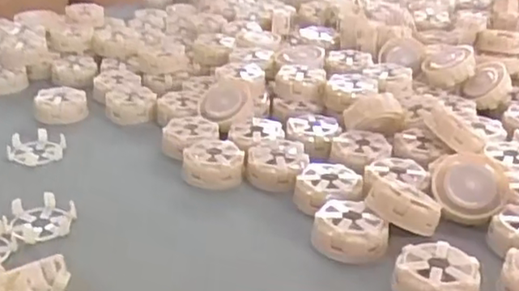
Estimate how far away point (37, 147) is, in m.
0.67
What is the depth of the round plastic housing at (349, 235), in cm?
54.1
